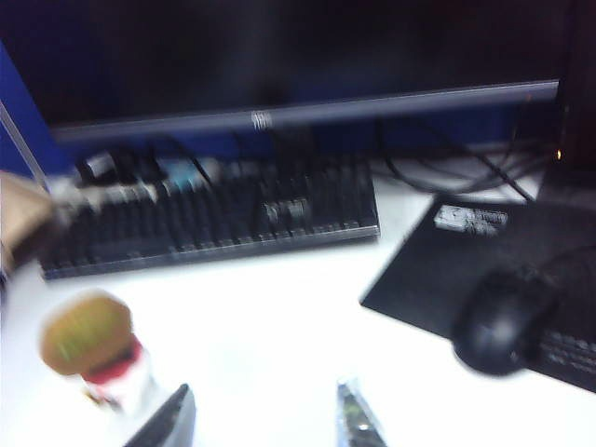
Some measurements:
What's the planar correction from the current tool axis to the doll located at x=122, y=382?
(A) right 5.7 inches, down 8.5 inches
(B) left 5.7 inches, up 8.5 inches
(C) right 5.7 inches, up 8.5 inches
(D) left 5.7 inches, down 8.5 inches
D

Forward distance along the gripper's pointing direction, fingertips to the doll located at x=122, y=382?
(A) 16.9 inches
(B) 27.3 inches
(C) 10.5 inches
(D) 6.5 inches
D

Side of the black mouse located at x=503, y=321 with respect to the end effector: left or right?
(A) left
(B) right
B

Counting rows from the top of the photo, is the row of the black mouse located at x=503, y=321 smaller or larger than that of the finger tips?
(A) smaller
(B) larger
A

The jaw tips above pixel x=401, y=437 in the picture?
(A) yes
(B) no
A

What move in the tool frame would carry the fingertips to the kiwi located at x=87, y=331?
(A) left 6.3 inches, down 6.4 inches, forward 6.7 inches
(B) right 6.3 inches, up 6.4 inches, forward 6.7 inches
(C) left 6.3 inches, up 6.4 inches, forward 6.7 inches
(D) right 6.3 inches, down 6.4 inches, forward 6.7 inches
A

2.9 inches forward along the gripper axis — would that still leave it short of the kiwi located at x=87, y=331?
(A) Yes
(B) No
A

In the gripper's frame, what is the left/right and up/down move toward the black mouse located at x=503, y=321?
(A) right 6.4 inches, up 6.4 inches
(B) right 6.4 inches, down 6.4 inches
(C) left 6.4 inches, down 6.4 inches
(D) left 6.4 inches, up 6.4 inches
B

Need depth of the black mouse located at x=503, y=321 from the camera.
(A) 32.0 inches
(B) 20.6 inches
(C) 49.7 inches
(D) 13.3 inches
D

